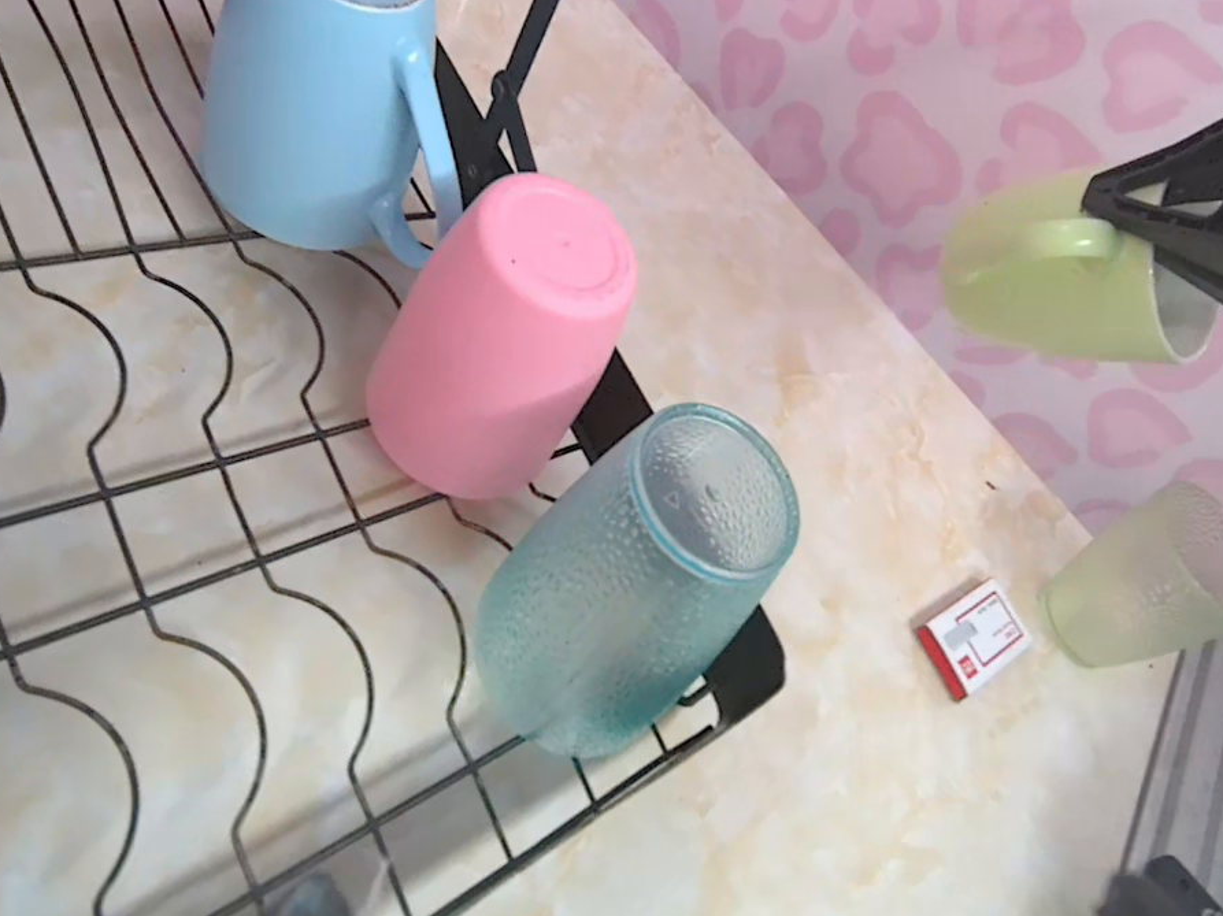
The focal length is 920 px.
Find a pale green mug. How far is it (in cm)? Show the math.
Location: (1044, 289)
Endpoints: (945, 250), (1175, 278)
Span in the image = √((1175 - 945)² + (278 - 250)²) = 232 px
True span ≈ 9.7 cm
Depth = focal length × true span / span in the image = 920 × 9.7 / 232 = 38.5 cm
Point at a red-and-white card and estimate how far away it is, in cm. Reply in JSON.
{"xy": [979, 635], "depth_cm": 49.0}
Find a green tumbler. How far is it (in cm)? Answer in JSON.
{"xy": [1156, 577], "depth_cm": 48.5}
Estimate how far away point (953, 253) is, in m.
0.42
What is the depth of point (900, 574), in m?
0.50
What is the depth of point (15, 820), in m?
0.25
